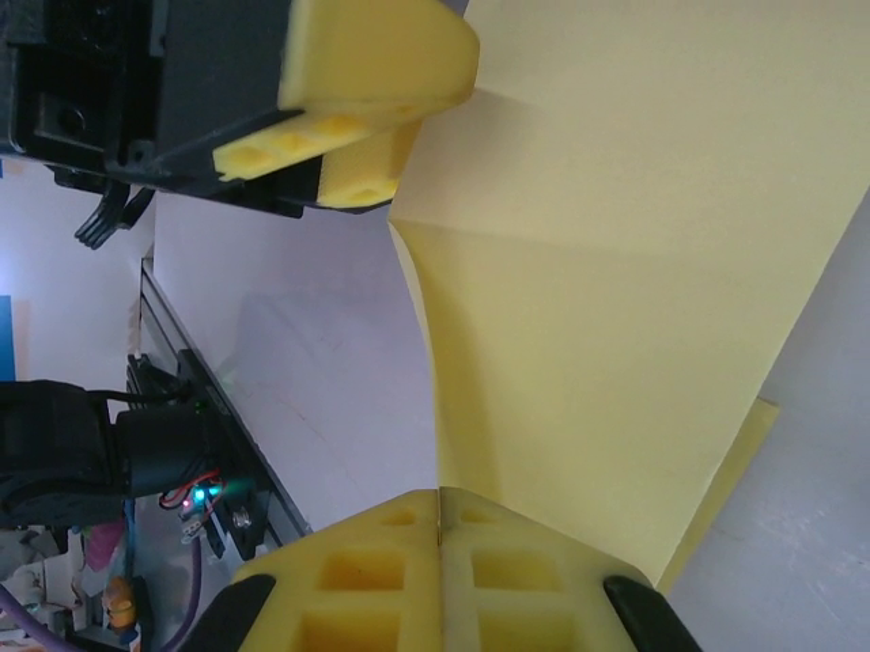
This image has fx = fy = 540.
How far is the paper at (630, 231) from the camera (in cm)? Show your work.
True span ≈ 9.9 cm
Edge pixels: (420, 134), (800, 310)
Apparent span = √((800 − 420)² + (310 − 134)²) = 419 px
Distance = focal length × true span / apparent span = 540 × 9.9 / 419 = 12.8 cm
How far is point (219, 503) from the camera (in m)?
0.392
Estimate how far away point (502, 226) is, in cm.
13.3
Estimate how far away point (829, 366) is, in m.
0.101
